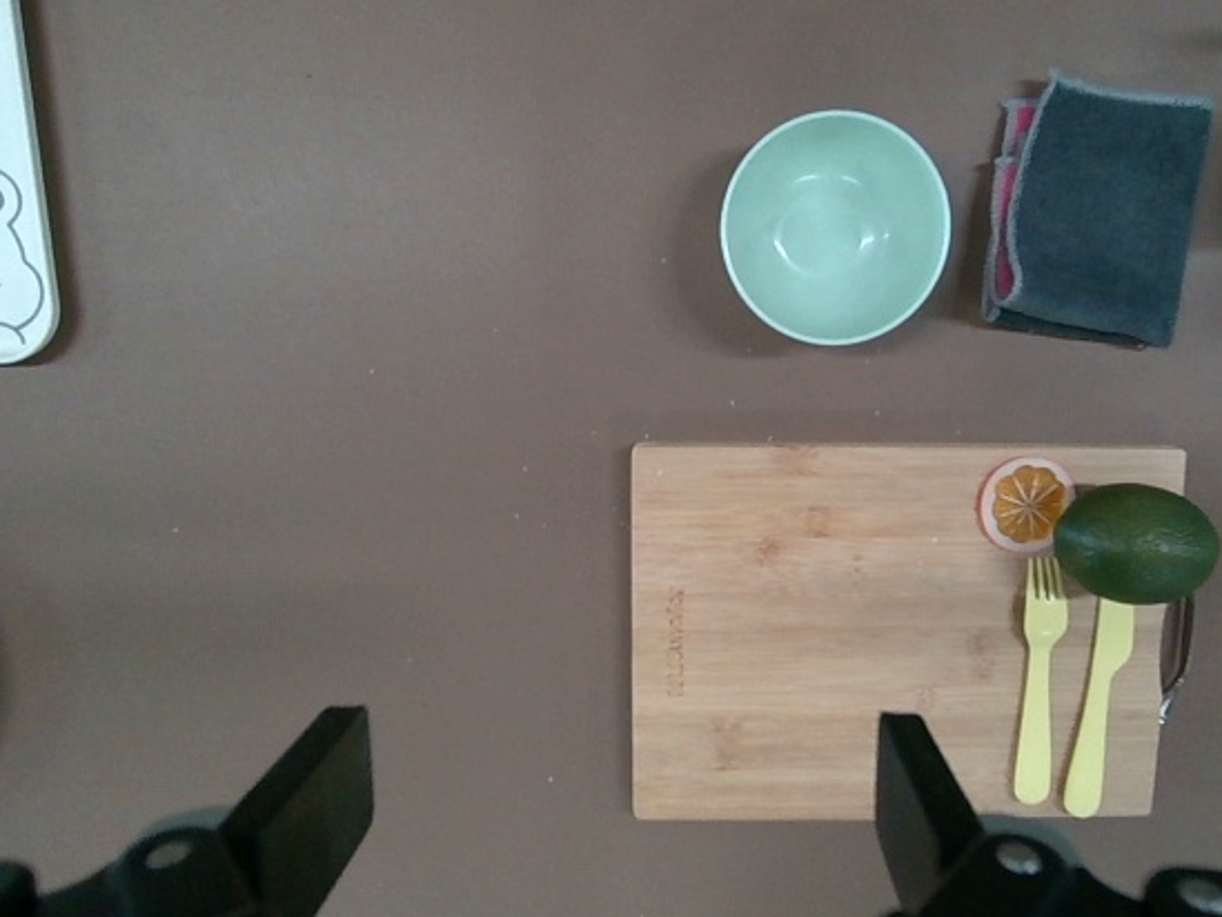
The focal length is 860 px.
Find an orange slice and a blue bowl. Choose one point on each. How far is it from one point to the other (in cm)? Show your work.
Orange slice: at (1027, 492), depth ≈ 50.4 cm
Blue bowl: at (833, 205), depth ≈ 48.2 cm
Gap in the image plane ≈ 20.1 cm
Depth gap = 50.4 − 48.2 = 2.2 cm
Total distance = √(gap in the image plane² + depth gap²) = √(20.1² + 2.2²) = 20.2 cm
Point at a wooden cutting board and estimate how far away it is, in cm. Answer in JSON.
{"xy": [824, 588], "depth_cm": 51.6}
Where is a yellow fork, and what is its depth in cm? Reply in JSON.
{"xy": [1047, 606], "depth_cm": 51.0}
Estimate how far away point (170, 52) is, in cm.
48.1
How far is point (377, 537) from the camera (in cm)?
52.3
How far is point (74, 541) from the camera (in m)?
0.521
